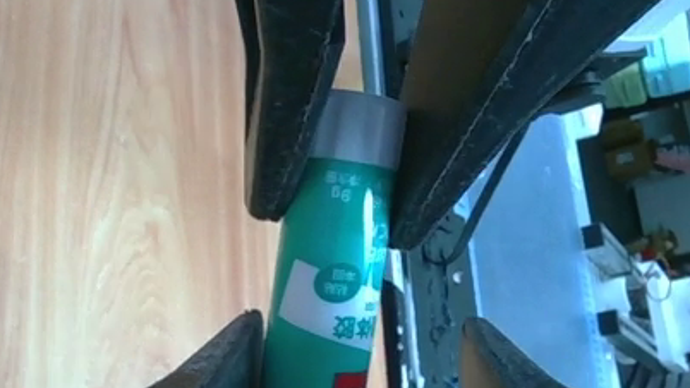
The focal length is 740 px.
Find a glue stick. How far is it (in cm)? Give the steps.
Position in the image: (332, 234)
Endpoints: (272, 303), (376, 318)
Span in pixels = √((376 − 272)² + (318 − 303)²) = 105 px
Actual span ≈ 1.8 cm
Distance from the camera = focal length × actual span ÷ span in pixels = 740 × 1.8 ÷ 105 = 12.7 cm
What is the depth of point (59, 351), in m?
0.22
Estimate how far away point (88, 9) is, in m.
0.27
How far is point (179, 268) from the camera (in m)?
0.28
